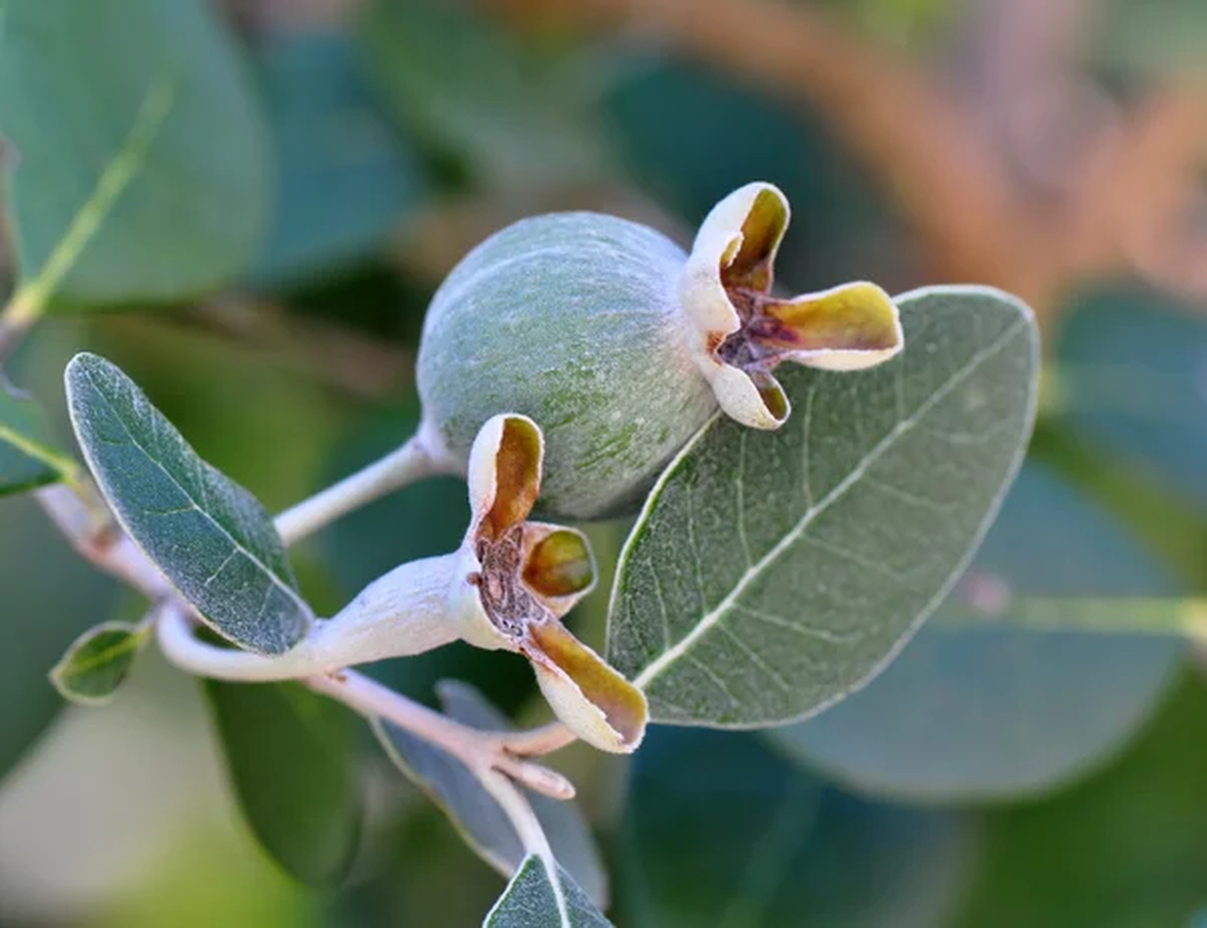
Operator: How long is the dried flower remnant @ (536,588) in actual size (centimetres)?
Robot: 2.3 cm
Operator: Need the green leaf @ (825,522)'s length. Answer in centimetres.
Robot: 4.2 cm
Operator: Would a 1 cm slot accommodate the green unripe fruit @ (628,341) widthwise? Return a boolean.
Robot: false
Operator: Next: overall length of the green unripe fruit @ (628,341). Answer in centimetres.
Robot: 3.4 cm
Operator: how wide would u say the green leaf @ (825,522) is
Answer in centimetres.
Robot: 2.2 cm
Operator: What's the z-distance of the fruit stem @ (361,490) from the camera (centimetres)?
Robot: 16.0 cm
